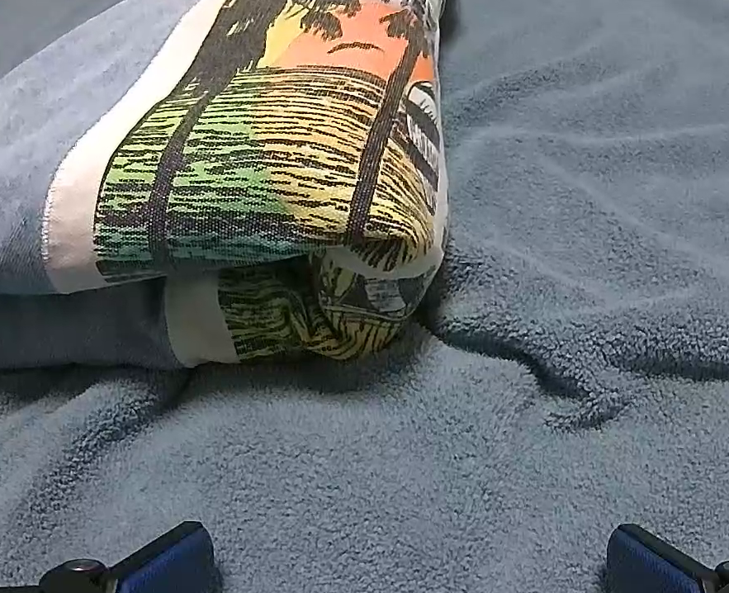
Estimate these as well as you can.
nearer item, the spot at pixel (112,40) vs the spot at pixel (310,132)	the spot at pixel (310,132)
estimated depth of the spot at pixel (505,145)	0.309 metres
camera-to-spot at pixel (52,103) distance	0.238 metres
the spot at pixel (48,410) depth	0.207 metres
